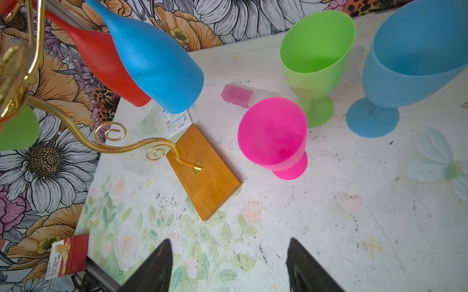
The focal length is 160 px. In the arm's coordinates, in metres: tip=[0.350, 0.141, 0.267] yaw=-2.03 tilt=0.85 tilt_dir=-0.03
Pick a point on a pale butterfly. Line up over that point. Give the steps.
Pale butterfly: at (421, 171)
Where the gripper would land: (287, 217)
Gap right in the picture ≈ 0.204 m
Gap up in the picture ≈ 0.071 m
Picture right, in the arm's axes = (cos(yaw), sin(yaw)) = (cos(-2.03), sin(-2.03)) = (-0.443, -0.896)
Picture up, in the arm's axes = (-sin(yaw), cos(yaw)) = (0.896, -0.443)
Move = gap right × picture right + gap up × picture up = 0.204 × (-0.443, -0.896) + 0.071 × (0.896, -0.443) = (-0.027, -0.214) m
New position = tip + move = (0.350, 0.141) + (-0.027, -0.214) = (0.323, -0.073) m
Length of the move = √((-0.027)² + (-0.214)²) = 0.216 m
Lined up before moving (within 0.02 m)? 0.216 ≥ 0.02, so no
